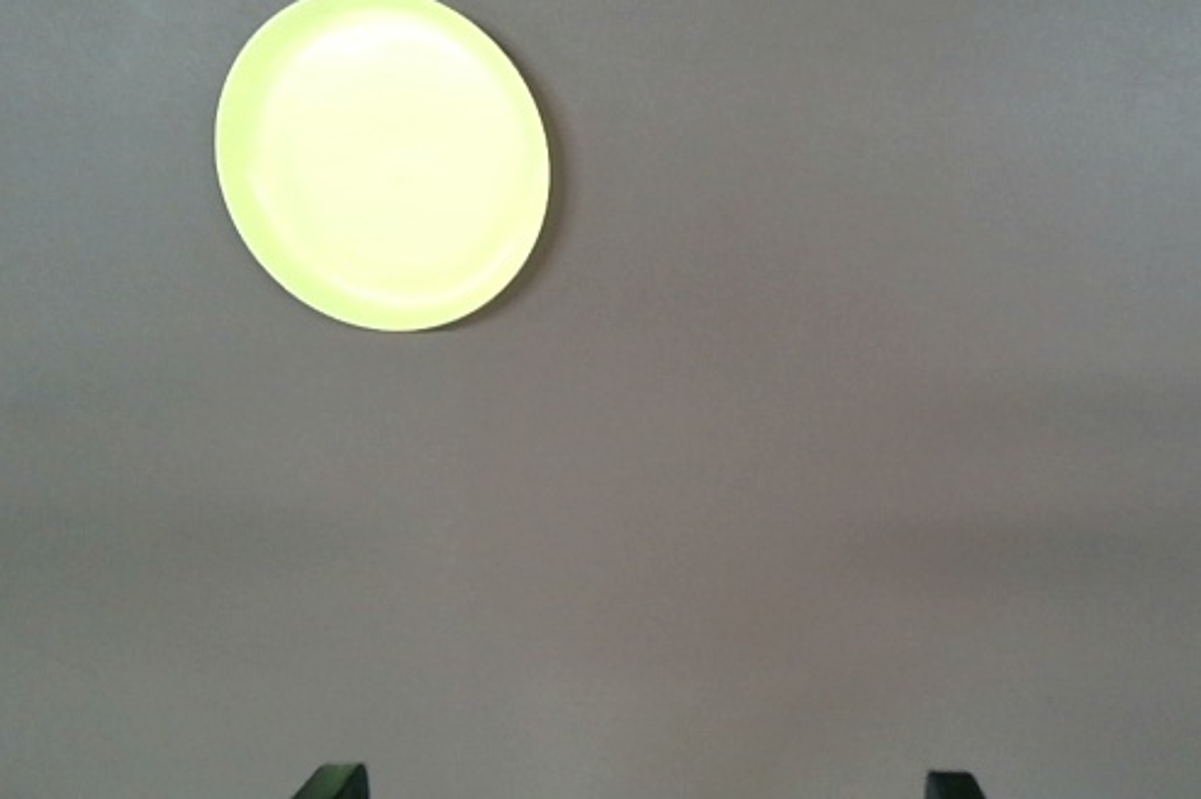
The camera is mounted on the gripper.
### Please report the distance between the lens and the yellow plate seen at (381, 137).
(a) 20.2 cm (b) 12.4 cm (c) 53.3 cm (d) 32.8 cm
(c) 53.3 cm

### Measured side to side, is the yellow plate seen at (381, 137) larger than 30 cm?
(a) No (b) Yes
(a) No

